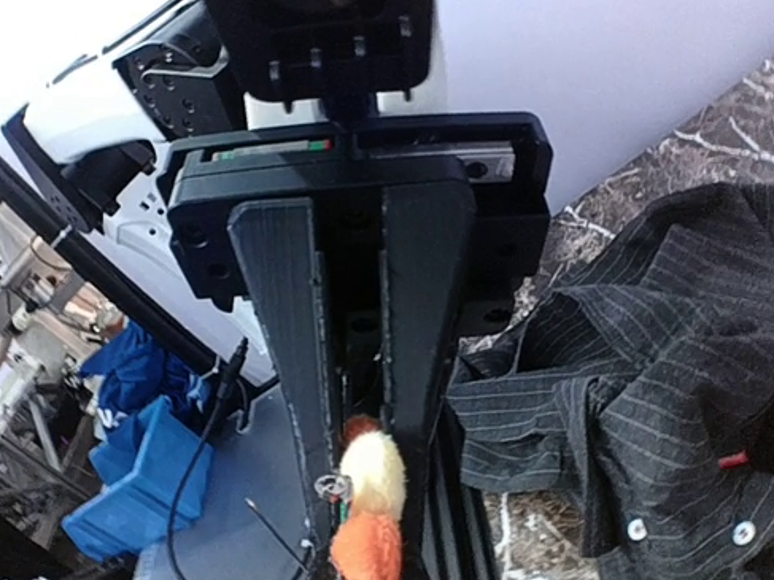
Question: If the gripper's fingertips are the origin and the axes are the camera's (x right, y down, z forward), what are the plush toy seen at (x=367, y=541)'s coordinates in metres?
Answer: (-0.001, -0.012, -0.013)

